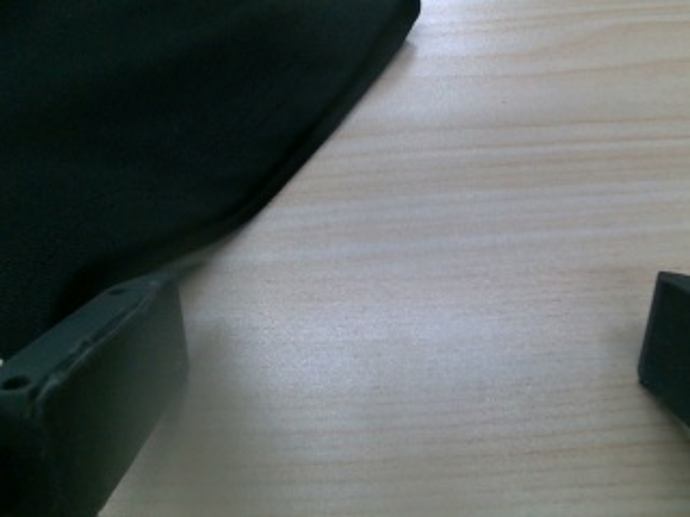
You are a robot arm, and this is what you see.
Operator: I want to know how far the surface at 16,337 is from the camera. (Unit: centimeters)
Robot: approx. 10 centimeters
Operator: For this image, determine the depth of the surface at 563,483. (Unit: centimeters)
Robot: approx. 9 centimeters
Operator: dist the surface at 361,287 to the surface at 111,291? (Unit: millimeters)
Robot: approx. 50 millimeters
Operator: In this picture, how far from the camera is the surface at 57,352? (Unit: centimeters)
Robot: approx. 6 centimeters
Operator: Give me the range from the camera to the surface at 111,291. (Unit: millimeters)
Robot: approx. 79 millimeters
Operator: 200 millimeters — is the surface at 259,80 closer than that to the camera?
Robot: yes
